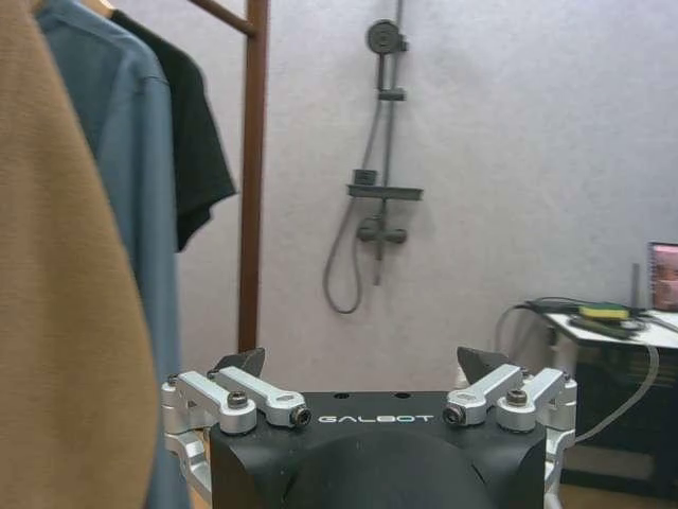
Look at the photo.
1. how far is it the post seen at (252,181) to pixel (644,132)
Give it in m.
approx. 1.479m
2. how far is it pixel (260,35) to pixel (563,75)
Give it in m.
approx. 1.214m
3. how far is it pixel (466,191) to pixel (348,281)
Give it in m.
approx. 0.596m
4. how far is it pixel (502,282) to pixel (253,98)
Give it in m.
approx. 1.204m
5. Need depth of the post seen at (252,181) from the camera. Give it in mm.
approx. 914mm
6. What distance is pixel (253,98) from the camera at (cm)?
approx. 90.8cm
